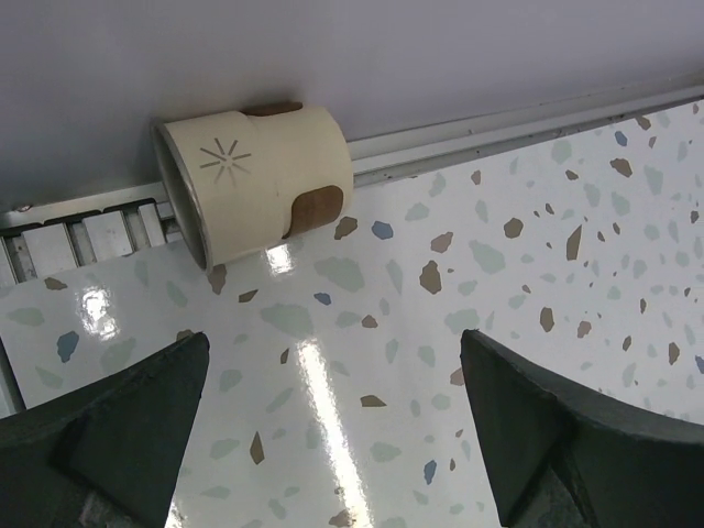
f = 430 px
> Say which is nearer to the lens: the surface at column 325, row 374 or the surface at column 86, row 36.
The surface at column 86, row 36, by the look of it.
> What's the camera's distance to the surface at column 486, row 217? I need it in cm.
I'd estimate 31.9 centimeters.
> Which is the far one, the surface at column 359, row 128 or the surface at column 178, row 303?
The surface at column 359, row 128 is more distant.
